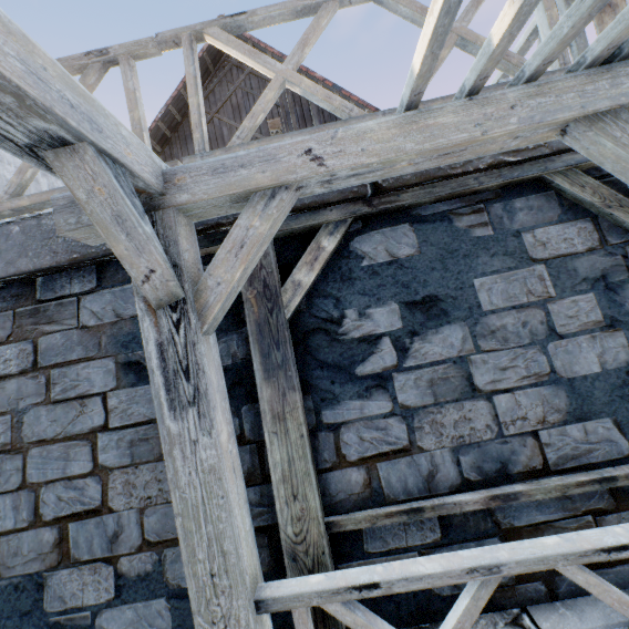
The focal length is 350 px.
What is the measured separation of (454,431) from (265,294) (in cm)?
148

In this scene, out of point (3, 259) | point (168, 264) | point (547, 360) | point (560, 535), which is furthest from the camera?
point (3, 259)

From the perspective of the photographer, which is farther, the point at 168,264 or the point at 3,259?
the point at 3,259

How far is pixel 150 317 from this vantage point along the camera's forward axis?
1.64 metres

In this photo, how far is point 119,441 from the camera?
238cm

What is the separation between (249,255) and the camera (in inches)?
65.7

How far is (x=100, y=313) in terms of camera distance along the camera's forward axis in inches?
101

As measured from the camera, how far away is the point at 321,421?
7.56 ft

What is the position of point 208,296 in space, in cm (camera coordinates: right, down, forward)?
(-50, -9, 168)

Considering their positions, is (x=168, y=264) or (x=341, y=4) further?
(x=341, y=4)

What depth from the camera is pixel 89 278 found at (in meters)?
2.61

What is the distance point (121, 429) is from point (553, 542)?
2.50m

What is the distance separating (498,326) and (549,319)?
0.32m

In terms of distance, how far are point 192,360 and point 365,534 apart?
4.91 ft

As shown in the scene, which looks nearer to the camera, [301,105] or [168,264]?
[168,264]

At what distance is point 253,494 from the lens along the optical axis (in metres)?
2.26

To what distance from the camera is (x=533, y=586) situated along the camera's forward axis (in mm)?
2057

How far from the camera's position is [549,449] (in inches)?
85.5

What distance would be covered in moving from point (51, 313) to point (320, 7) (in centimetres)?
298

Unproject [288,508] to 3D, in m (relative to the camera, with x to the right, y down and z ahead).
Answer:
(-0.15, 1.13, 2.11)

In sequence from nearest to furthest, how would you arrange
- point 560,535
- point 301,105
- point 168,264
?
point 168,264, point 560,535, point 301,105

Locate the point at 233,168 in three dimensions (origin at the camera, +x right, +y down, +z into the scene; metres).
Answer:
(-0.38, -0.69, 1.64)

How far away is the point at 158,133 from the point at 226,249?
8096 mm
